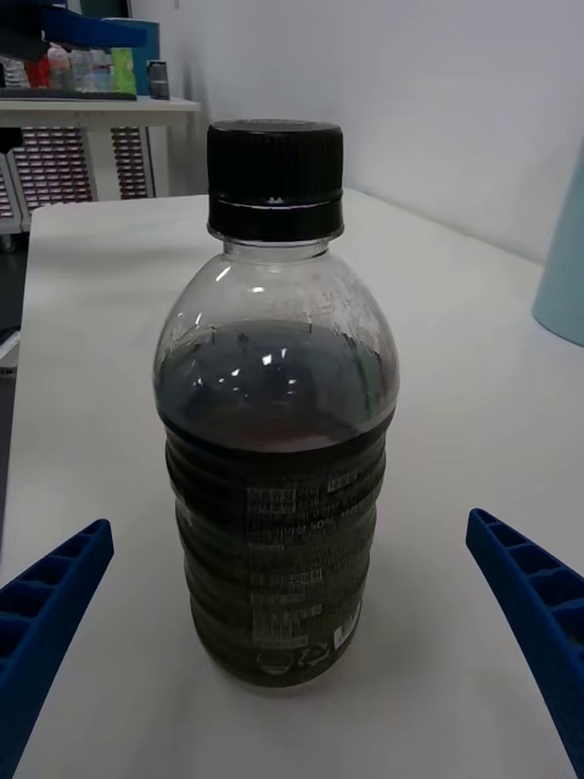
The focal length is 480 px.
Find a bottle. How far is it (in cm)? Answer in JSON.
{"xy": [276, 393], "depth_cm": 10.9}
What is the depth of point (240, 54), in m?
1.325
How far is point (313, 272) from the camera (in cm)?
11.2
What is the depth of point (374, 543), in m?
0.235
